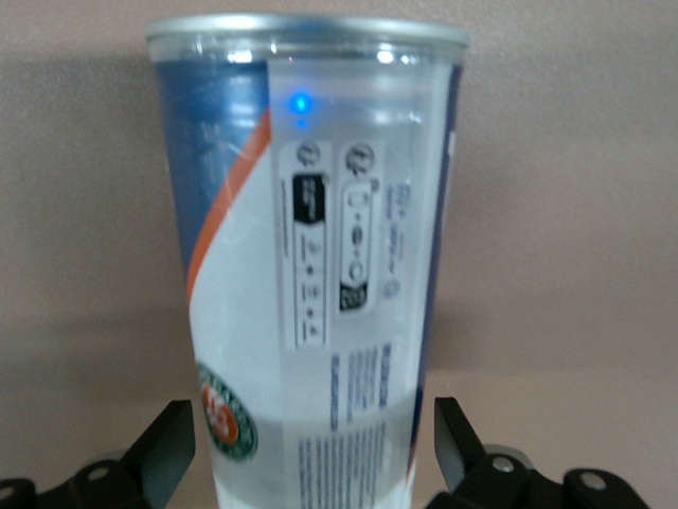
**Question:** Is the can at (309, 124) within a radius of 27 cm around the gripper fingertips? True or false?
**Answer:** true

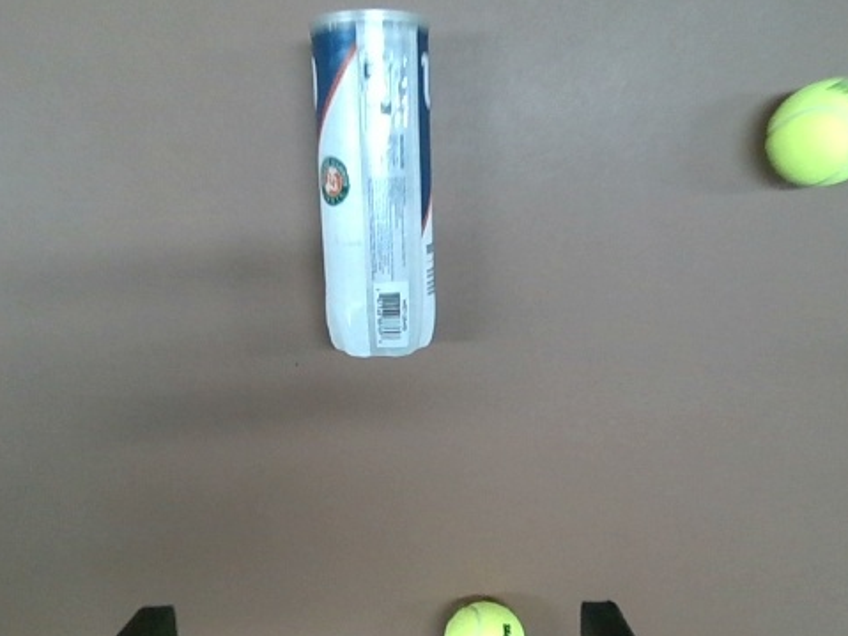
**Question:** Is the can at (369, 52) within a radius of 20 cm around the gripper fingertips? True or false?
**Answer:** false

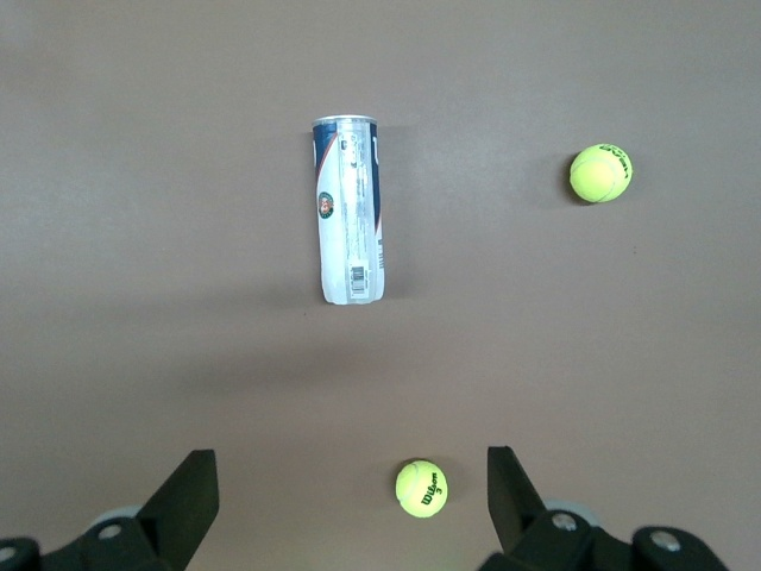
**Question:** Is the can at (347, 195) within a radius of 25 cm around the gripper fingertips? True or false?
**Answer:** false

